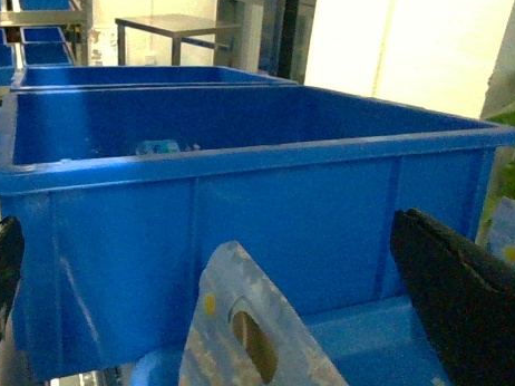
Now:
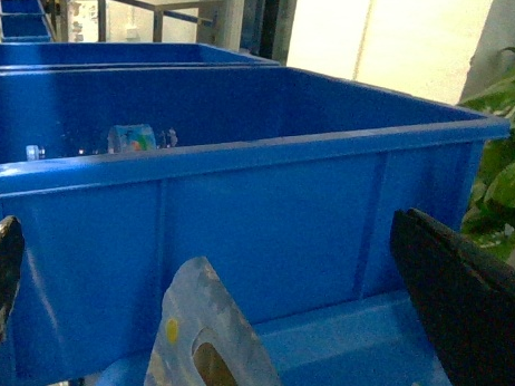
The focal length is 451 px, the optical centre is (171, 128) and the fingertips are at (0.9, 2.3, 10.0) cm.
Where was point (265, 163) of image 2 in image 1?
[287, 165]
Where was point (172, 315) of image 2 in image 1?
[209, 291]
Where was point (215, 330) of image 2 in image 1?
[249, 298]
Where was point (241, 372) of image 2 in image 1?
[272, 328]
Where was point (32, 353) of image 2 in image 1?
[75, 341]
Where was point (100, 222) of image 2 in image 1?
[139, 216]
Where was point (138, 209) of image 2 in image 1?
[173, 205]
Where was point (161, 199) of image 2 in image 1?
[193, 196]
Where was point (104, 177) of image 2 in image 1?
[144, 174]
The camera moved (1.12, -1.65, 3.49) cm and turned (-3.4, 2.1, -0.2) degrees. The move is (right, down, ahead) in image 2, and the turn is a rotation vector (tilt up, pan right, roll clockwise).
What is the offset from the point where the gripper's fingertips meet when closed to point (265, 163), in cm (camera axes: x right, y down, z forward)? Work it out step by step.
In image 1: (287, 165)
Lens distortion: small
Without the rotation = (287, 165) rotated by (3.4, -2.1, 0.2) degrees = (269, 138)
Shift in y = 138 - 163 = -25 px
Pixels from centre = 138 - 128 = 10 px
Depth = (focal length * move down - pixels from centre * move ahead) / shift = (451 * (-1.65) - 10 * 3.49) / (-25) = (-744.15 - 34.9) / (-25) = -779.05 / (-25) = 31.2 cm
Right of the camera = (x - centre x) * depth / focal length = (265 - 171) * 31.2 / 451 = 6.5 cm
Down from the camera = (y - centre y) * depth / focal length = (163 - 128) * 31.2 / 451 = 2.4 cm
From the fingertips = (right, down, depth) - fingertips = (6.5, 2.4, 31.2) - (0.9, 2.3, 10.0) = (5.6, 0.1, 21.2) cm
Would the fingertips close on that exact spot? no
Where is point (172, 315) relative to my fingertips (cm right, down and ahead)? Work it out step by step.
In image 1: (209, 291)
Lens distortion: small
Without the rotation = (209, 291) rotated by (3.4, -2.1, 0.2) degrees = (191, 261)
Shift in y = 261 - 315 = -54 px
Pixels from centre = 261 - 128 = 133 px
Depth = (focal length * move down - pixels from centre * move ahead) / shift = (451 * (-1.65) - 133 * 3.49) / (-54) = (-744.15 - 464.17) / (-54) = -1208.32 / (-54) = 22.4 cm
Right of the camera = (x - centre x) * depth / focal length = (172 - 171) * 22.4 / 451 = 0.0 cm
Down from the camera = (y - centre y) * depth / focal length = (315 - 128) * 22.4 / 451 = 9.3 cm
From the fingertips = (right, down, depth) - fingertips = (0.0, 9.3, 22.4) - (0.9, 2.3, 10.0) = (-0.9, 7.0, 12.4) cm
Would the fingertips close on that exact spot? no
